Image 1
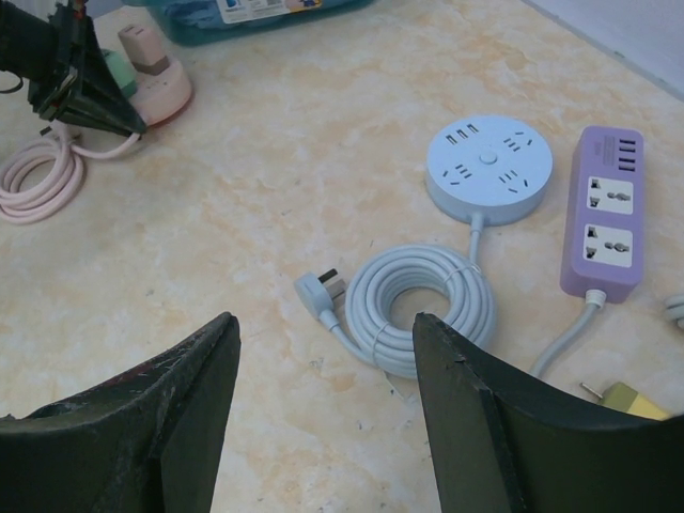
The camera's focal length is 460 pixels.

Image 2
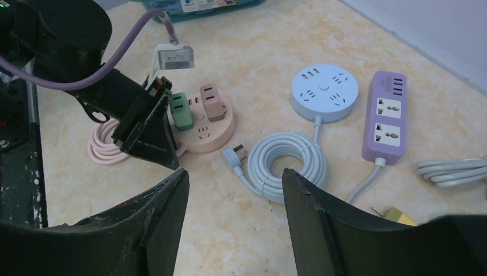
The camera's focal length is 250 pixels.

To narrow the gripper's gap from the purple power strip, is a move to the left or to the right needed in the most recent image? right
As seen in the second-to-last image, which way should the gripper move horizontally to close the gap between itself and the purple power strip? right
